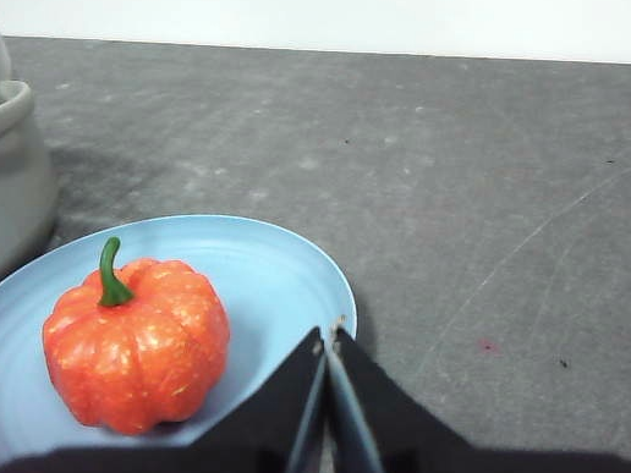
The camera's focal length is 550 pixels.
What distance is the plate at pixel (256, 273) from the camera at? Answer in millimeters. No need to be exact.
Looks like 341mm.
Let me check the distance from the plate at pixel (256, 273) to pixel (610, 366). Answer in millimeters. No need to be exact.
Just about 201mm.
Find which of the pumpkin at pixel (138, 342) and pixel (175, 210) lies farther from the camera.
Pixel (175, 210) is farther.
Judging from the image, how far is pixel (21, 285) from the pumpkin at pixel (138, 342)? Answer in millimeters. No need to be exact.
That's roughly 126mm.
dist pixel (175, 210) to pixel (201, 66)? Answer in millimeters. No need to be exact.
Around 359mm.
